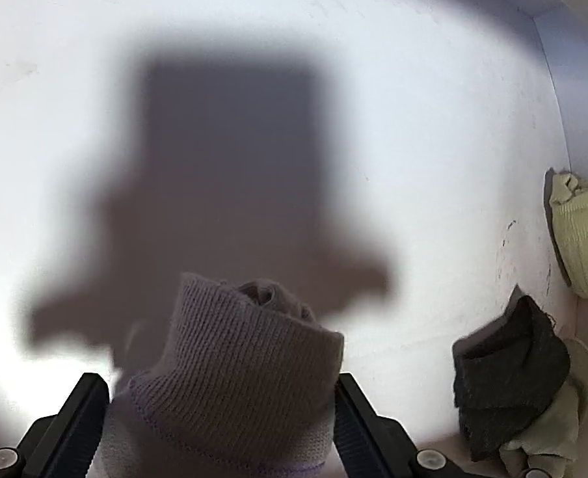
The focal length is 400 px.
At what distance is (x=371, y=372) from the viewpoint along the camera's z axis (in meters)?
0.163

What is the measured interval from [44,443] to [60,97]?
110 mm

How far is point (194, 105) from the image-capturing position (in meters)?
0.135

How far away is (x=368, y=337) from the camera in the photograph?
16.1cm

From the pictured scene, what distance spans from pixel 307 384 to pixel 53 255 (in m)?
0.090

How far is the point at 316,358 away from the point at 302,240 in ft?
0.190

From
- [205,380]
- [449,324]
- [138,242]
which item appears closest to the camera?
[205,380]

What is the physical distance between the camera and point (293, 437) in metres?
0.093

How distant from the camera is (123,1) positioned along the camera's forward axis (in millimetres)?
126

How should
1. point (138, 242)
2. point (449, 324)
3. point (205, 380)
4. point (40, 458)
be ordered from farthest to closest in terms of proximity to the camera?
point (449, 324) > point (138, 242) > point (205, 380) > point (40, 458)

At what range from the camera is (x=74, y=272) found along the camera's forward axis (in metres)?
0.117

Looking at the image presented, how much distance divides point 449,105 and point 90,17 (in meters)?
0.171

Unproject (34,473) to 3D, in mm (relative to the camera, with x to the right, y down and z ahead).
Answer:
(-49, 46, 56)

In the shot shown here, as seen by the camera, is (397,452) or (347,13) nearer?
(397,452)

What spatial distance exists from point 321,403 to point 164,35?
0.136 metres

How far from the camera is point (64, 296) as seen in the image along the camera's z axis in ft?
0.379

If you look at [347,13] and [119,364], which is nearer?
[119,364]

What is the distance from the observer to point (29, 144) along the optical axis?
11.0cm

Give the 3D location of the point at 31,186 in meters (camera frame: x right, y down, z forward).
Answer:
(-0.084, -0.019, 0.110)

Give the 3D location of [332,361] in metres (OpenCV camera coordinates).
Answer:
(0.011, 0.032, 0.103)

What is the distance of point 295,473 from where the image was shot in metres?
0.093

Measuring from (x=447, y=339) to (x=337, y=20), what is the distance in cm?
15.6

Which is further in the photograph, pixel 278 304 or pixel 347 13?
pixel 347 13
